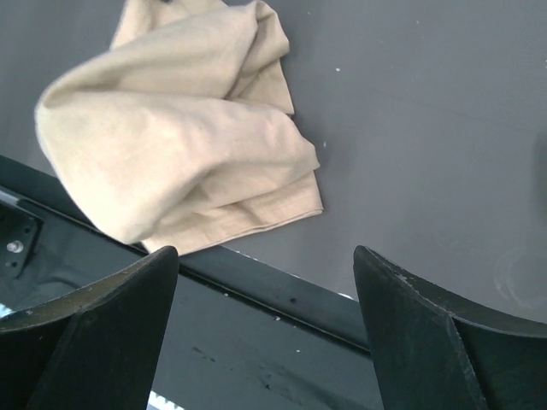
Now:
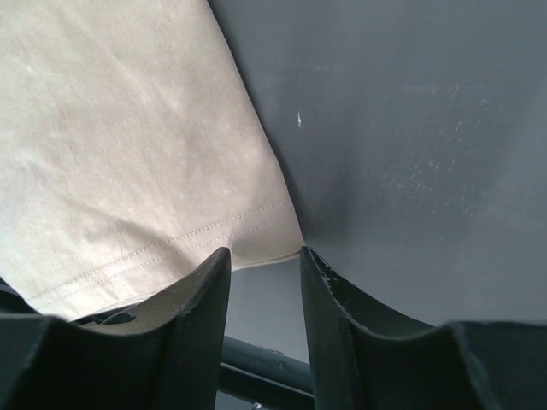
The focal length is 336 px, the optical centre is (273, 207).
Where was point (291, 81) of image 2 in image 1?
[322, 129]
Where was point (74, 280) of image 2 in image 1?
[183, 222]
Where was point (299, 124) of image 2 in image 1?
[324, 146]
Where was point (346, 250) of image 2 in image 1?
[341, 211]
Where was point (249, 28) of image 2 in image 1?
[307, 107]
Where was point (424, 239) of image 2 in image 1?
[380, 205]
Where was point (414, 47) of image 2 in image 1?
[375, 120]
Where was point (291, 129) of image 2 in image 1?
[320, 149]
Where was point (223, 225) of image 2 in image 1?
[279, 194]
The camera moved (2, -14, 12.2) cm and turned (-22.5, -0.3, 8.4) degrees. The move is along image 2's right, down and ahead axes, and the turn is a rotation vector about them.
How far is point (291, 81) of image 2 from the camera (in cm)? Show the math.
Match in image 1: (322, 129)
Lens distortion: small
Without the rotation = (322, 129) rotated by (22.5, 0.3, -8.4) degrees = (308, -41)
Disparity in y = -41 − 81 = -122 px
Pixels from centre = -41 − 207 = -248 px
Depth = (focal length × move down − pixels from centre × move ahead) / disparity = (336 × (-14) − (-248) × 12.2) / (-122) = (-4704 − (-3025.6)) / (-122) = -1678.4 / (-122) = 13.8 cm
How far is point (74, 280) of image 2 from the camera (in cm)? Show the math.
Match in image 1: (183, 222)
Lens distortion: small
Without the rotation = (183, 222) rotated by (22.5, 0.3, -8.4) degrees = (173, 100)
Disparity in y = 100 − 280 = -180 px
Pixels from centre = 100 − 207 = -107 px
Depth = (focal length × move down − pixels from centre × move ahead) / disparity = (336 × (-14) − (-107) × 12.2) / (-180) = (-4704 − (-1305.4)) / (-180) = -3398.6 / (-180) = 18.9 cm
